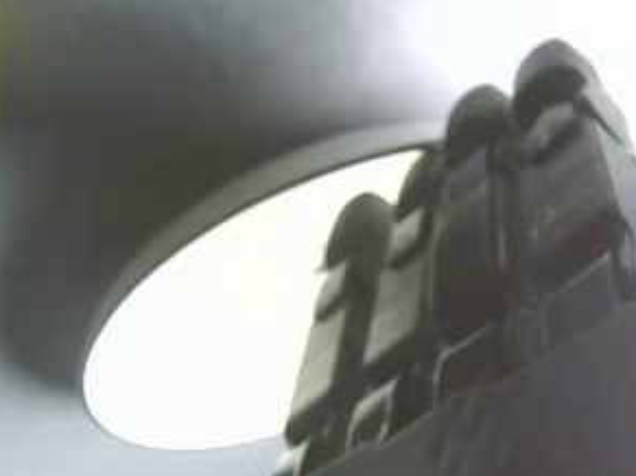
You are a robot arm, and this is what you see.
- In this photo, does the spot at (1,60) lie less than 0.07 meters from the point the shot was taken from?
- no
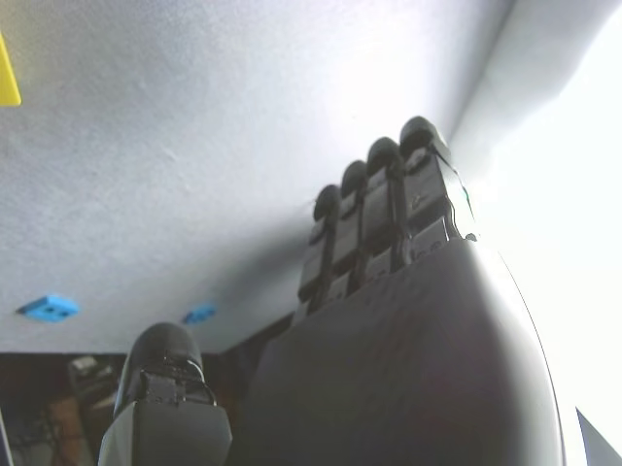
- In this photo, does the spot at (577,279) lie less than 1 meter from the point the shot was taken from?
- yes
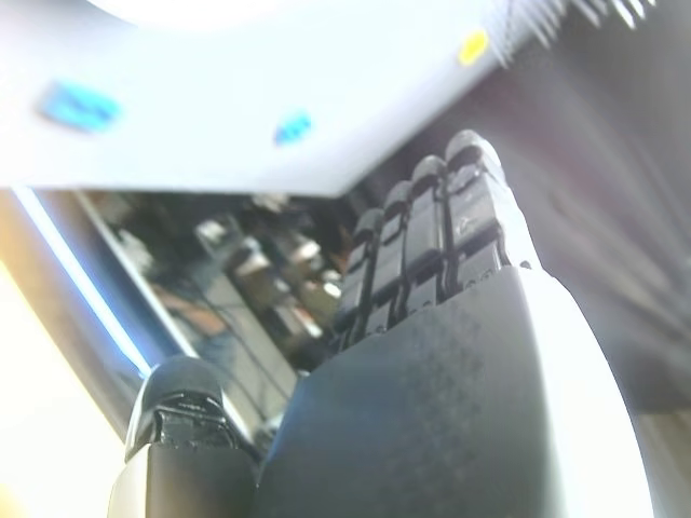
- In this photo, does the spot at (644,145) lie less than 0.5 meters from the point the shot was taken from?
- no
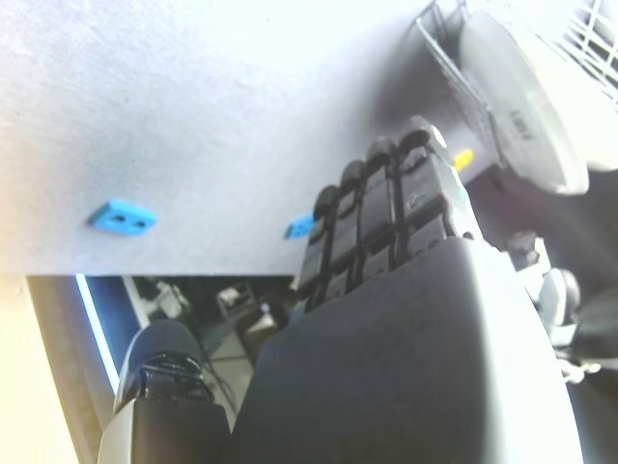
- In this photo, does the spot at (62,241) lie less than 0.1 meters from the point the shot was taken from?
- no
